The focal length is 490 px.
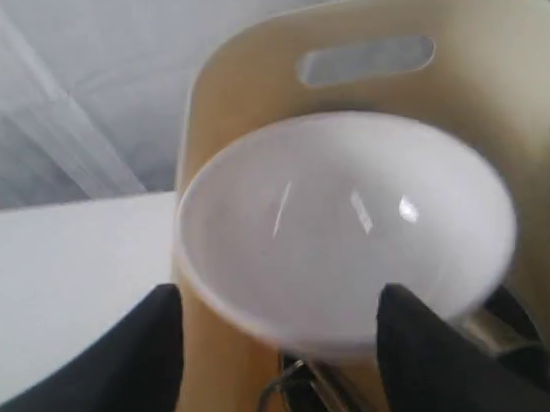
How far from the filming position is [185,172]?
205 millimetres

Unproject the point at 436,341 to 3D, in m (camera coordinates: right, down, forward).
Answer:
(0.029, 0.024, 0.089)

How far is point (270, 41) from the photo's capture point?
0.837 ft

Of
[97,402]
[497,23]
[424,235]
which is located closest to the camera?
[97,402]

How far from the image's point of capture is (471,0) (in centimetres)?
24.1

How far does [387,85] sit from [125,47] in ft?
0.597

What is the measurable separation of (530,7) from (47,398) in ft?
0.808

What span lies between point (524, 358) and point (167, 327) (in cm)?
15.6

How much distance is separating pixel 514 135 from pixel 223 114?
16.0 cm

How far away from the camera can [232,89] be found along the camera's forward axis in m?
0.254

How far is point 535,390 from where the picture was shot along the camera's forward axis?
0.075 m

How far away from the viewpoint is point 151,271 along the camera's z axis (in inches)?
13.60

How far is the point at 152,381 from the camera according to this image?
0.096m

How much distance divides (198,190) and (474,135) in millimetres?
196

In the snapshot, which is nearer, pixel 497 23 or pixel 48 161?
pixel 497 23

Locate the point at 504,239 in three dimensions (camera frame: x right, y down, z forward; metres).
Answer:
(0.075, 0.011, 0.163)

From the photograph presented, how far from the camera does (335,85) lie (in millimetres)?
290

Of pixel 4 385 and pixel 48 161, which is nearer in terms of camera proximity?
pixel 4 385

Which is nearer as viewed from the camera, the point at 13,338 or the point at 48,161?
the point at 13,338

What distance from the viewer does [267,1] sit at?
0.314 metres

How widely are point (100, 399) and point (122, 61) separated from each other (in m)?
0.320

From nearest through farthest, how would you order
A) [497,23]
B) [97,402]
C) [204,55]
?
[97,402] → [497,23] → [204,55]

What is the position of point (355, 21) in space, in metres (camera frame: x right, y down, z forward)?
(0.042, -0.096, 0.253)
